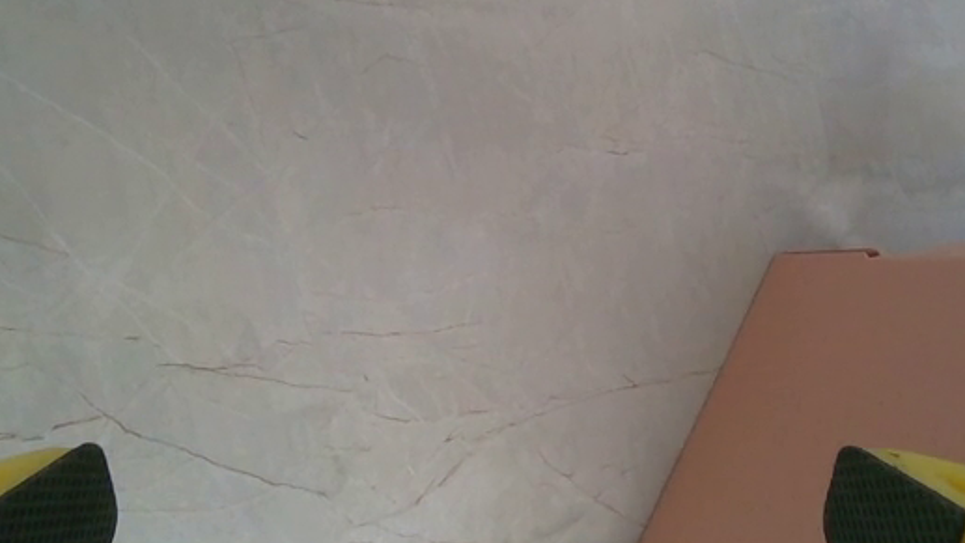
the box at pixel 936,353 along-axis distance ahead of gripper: 10.4 cm
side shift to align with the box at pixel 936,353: 13.7 cm to the right
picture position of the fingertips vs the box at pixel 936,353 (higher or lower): lower
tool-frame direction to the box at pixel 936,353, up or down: down
